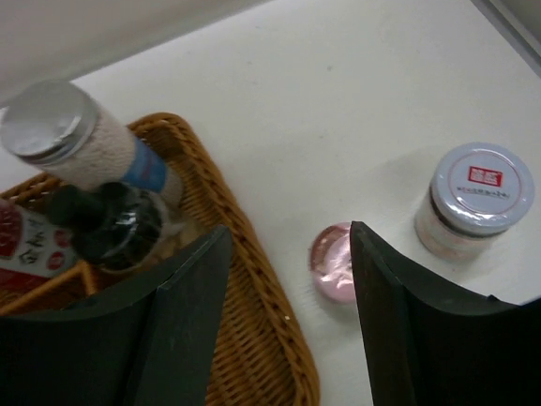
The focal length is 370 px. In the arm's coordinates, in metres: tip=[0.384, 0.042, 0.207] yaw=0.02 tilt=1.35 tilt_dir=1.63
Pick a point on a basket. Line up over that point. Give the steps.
Basket: pixel (263, 366)
Spot straight below the gripper: (333, 304)
Error right in the image ≈ -0.057 m
Error up in the image ≈ -0.046 m
Image right, in the arm's axes = (cos(yaw), sin(yaw)) = (cos(0.02), sin(0.02)) = (1.000, 0.020)
Image up, in the arm's axes = (-sin(yaw), cos(yaw)) = (-0.020, 1.000)
Move = error right * image right + error up * image up = -0.057 * (1.000, 0.020) + (-0.046) * (-0.020, 1.000) = (-0.056, -0.047) m
Target = tip + move = (0.384, 0.042) + (-0.056, -0.047) = (0.328, -0.005) m
Length of the move = sqrt((-0.056)^2 + (-0.047)^2) = 0.073 m
Already lined up (within 0.02 m)? 0.073 >= 0.02, so no
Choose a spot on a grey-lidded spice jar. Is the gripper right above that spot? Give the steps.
Grey-lidded spice jar: pixel (54, 128)
Spot straight below the gripper: (333, 304)
Error right in the image ≈ -0.153 m
Error up in the image ≈ 0.085 m
Image right, in the arm's axes = (cos(yaw), sin(yaw)) = (cos(0.02), sin(0.02)) = (1.000, 0.020)
Image up, in the arm's axes = (-sin(yaw), cos(yaw)) = (-0.020, 1.000)
Move = error right * image right + error up * image up = -0.153 * (1.000, 0.020) + 0.085 * (-0.020, 1.000) = (-0.155, 0.082) m
Target = tip + move = (0.384, 0.042) + (-0.155, 0.082) = (0.229, 0.124) m
Length of the move = sqrt((-0.155)^2 + 0.082^2) = 0.175 m
Lined up (within 0.02 m)? 0.175 >= 0.02, so no
